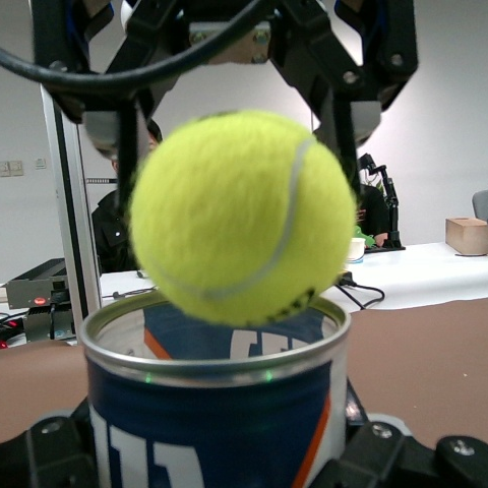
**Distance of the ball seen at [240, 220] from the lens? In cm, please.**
Estimated at 8.6 cm.

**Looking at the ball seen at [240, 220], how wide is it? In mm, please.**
I'd estimate 53 mm.

